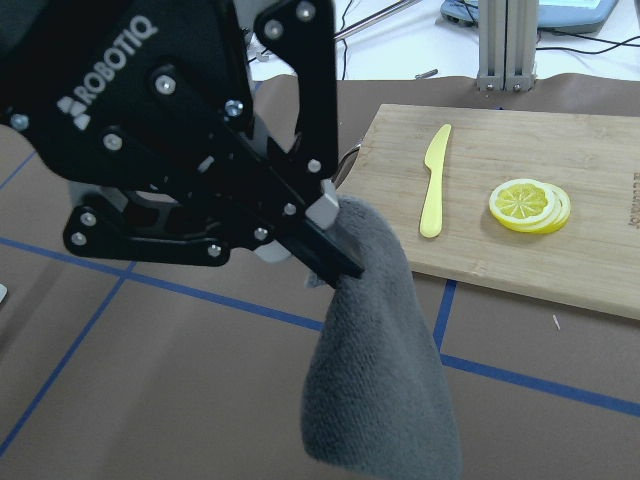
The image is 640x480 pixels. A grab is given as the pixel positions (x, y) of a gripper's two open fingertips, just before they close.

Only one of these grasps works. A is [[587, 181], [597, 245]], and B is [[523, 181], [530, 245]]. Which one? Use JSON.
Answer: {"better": "B", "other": "misses"}

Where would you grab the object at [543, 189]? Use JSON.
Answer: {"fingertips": [[480, 208], [579, 214]]}

